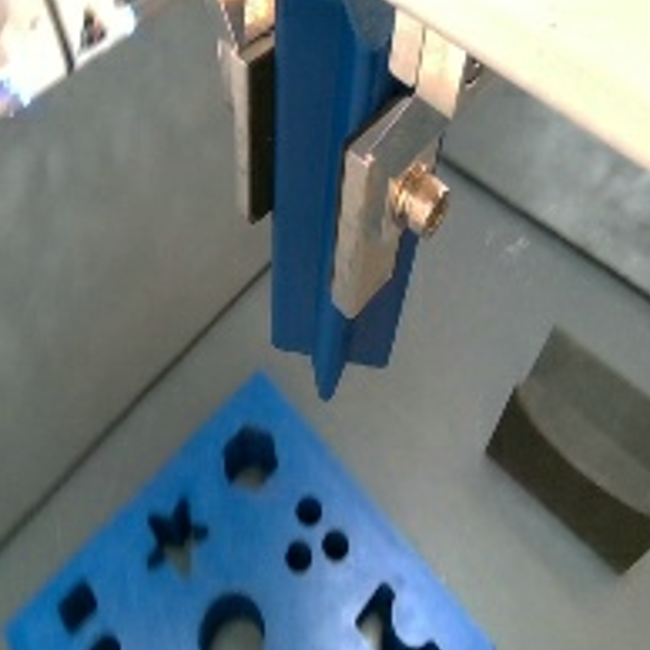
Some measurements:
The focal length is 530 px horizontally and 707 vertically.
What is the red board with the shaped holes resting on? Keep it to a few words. The board is blue; a grey surface.
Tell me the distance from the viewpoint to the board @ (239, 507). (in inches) 14.6 inches
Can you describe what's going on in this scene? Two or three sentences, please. A gripper with metal fingers holds a blue, ridged piece pointing downward above a grey surface. Below it lies a blue board with cutouts in various shapes, including a star and round holes. A dark grey block with a curved top sits off to the right.
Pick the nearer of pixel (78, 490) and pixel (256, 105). pixel (256, 105)
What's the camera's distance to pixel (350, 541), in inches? 14.4 inches
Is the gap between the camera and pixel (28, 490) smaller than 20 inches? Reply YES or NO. YES
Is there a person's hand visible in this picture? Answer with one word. No
